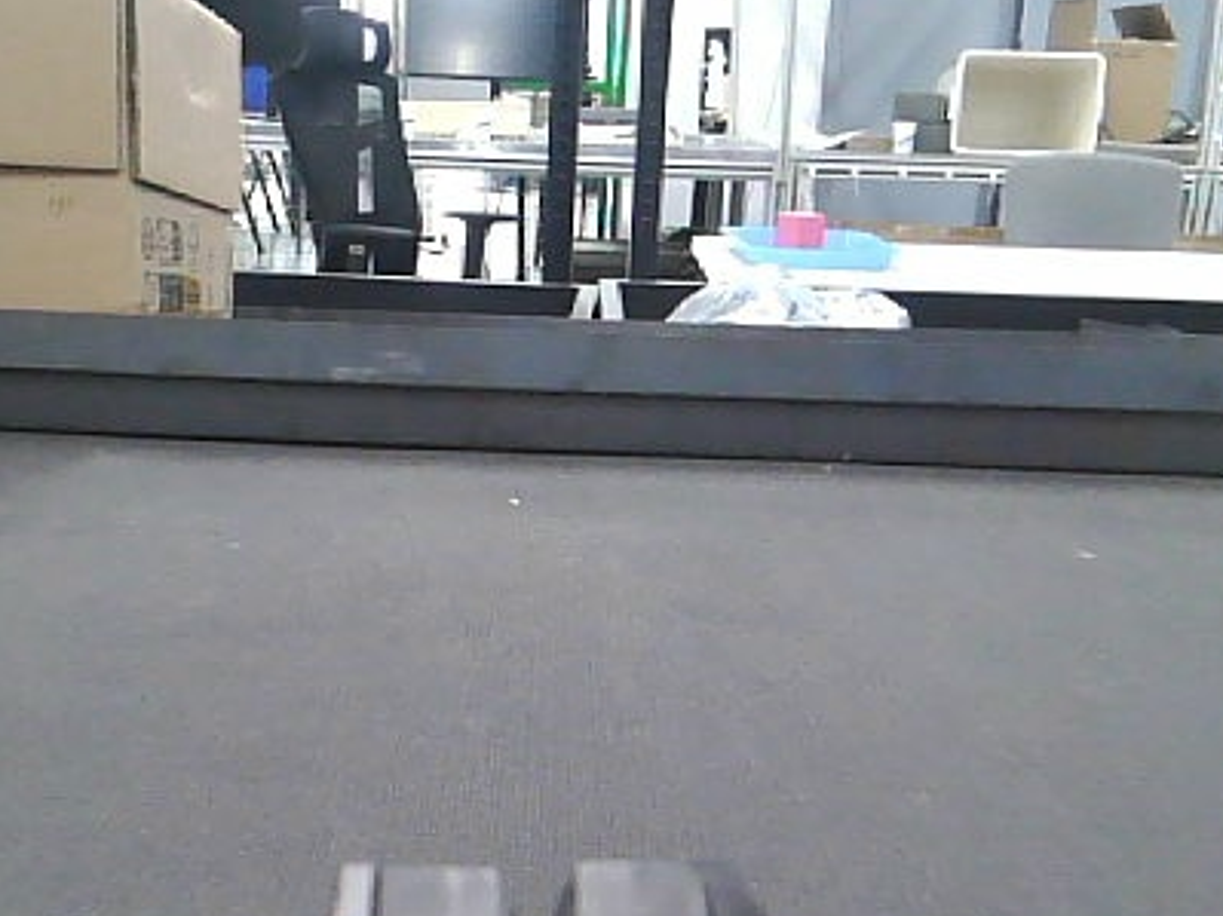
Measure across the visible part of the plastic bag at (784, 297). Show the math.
True size ≈ 21.6 cm
Endpoints: (695, 294), (894, 301)
Size in pixels = sqrt((894 - 695)^2 + (301 - 294)^2) = 199 px
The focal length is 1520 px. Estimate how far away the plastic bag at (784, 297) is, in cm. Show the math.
Depth = focal length * true size / size in pixels = 1520 * 21.6 / 199 = 165.0 cm
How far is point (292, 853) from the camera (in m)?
0.467
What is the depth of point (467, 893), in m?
0.108
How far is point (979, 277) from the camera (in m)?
2.028
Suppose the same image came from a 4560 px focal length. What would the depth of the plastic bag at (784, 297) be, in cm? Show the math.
Depth = focal length * true size / size in pixels = 4560 * 21.6 / 199 = 495.0 cm
